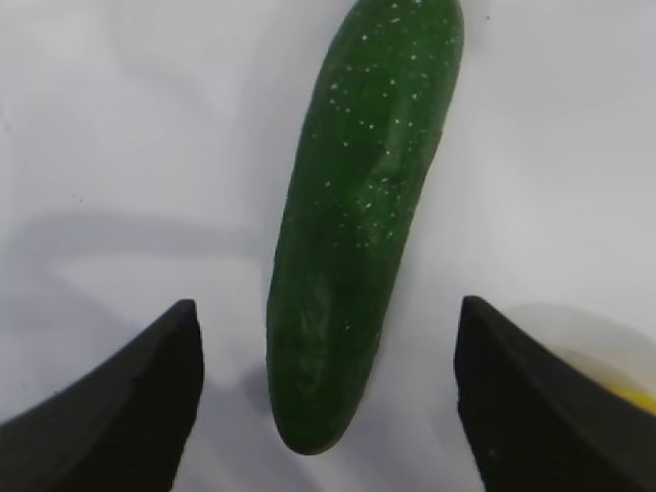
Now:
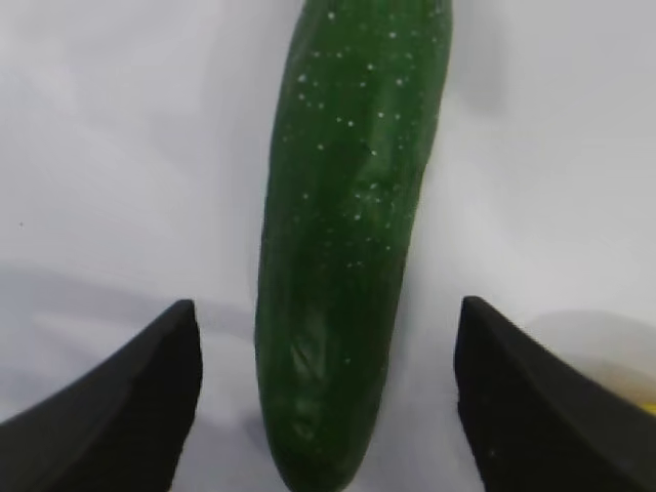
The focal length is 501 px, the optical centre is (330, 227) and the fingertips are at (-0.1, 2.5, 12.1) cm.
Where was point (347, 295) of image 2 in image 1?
[353, 270]
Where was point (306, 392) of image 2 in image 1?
[310, 352]
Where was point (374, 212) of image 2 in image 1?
[382, 202]
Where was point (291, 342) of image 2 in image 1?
[300, 308]
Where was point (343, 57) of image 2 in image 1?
[371, 72]
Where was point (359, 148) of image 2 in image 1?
[376, 147]
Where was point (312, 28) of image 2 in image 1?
[347, 46]
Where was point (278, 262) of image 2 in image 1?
[296, 239]
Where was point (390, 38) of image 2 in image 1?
[411, 60]
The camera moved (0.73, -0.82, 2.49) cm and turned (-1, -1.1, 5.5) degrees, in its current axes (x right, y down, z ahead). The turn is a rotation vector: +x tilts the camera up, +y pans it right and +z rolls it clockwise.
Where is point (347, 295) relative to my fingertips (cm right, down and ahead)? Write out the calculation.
Match in image 1: (353, 270)
Lens distortion: small
Without the rotation = (353, 270) rotated by (1, 1.1, -5.5) degrees = (366, 258)
Disparity in y = 258 − 295 = -37 px
Pixels from centre = 258 − 227 = 31 px
Depth = (focal length × move down − pixels from centre × move ahead) / disparity = (501 × (-0.82) − 31 × 2.49) / (-37) = (-410.82 − 77.19) / (-37) = -488.01 / (-37) = 13.2 cm
Right of the camera = (x − centre x) × depth / focal length = (347 − 330) × 13.2 / 501 = 0.4 cm
Down from the camera = (y − centre y) × depth / focal length = (295 − 227) × 13.2 / 501 = 1.8 cm
From the fingertips = (right, down, depth) − fingertips = (0.4, 1.8, 13.2) − (-0.1, 2.5, 12.1) = (0.5, -0.7, 1.1) cm
Would the fingertips close on that exact spot? maybe
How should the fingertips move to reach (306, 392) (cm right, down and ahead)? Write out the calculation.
Match in image 1: (310, 352)
Lens distortion: small
Without the rotation = (310, 352) rotated by (1, 1.1, -5.5) degrees = (331, 344)
Disparity in y = 344 − 392 = -48 px
Pixels from centre = 344 − 227 = 117 px
Depth = (focal length × move down − pixels from centre × move ahead) / disparity = (501 × (-0.82) − 117 × 2.49) / (-48) = (-410.82 − 291.33) / (-48) = -702.15 / (-48) = 14.6 cm
Right of the camera = (x − centre x) × depth / focal length = (306 − 330) × 14.6 / 501 = -0.7 cm
Down from the camera = (y − centre y) × depth / focal length = (392 − 227) × 14.6 / 501 = 4.8 cm
From the fingertips = (right, down, depth) − fingertips = (-0.7, 4.8, 14.6) − (-0.1, 2.5, 12.1) = (-0.6, 2.3, 2.5) cm
Would the fingertips close on that exact spot? no
